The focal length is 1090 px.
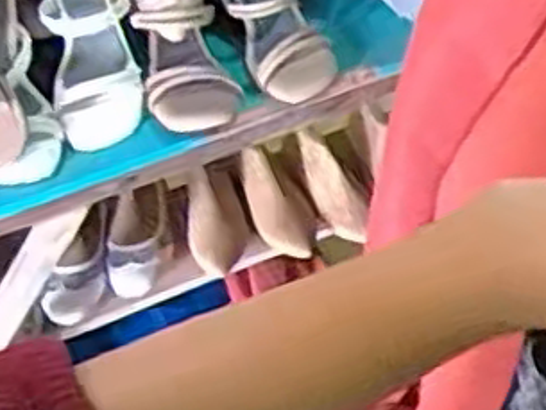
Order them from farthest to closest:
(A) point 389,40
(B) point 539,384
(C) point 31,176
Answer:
(A) point 389,40 → (C) point 31,176 → (B) point 539,384

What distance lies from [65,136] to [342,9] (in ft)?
1.024

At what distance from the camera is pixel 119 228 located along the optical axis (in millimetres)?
1432

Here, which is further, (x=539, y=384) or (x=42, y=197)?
(x=42, y=197)

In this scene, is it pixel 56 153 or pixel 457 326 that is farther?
pixel 56 153

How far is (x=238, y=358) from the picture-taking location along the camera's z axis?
37.1cm

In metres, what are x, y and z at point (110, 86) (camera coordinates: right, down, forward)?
(-0.155, -0.113, 1.048)

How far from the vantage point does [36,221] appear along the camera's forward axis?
3.401 feet

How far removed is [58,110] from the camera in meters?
1.046

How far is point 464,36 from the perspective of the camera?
99.8 centimetres

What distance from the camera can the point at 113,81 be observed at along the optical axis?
104.9 centimetres

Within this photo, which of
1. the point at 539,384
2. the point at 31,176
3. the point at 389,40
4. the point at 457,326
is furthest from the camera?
the point at 389,40

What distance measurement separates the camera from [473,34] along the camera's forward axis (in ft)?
3.247

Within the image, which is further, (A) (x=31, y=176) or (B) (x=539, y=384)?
(A) (x=31, y=176)

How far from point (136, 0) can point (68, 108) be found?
0.124 meters

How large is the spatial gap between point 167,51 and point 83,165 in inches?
5.36

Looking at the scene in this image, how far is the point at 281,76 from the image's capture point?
3.511 ft

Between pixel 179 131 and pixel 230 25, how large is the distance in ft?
0.443

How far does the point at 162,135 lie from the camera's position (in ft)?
3.388

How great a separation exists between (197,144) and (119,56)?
12.2cm

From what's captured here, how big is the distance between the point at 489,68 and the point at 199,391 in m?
0.666

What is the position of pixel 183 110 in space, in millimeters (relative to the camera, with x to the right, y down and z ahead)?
(-85, -91, 1044)

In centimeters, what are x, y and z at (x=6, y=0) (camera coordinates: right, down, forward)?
(-25.0, -19.2, 103.9)
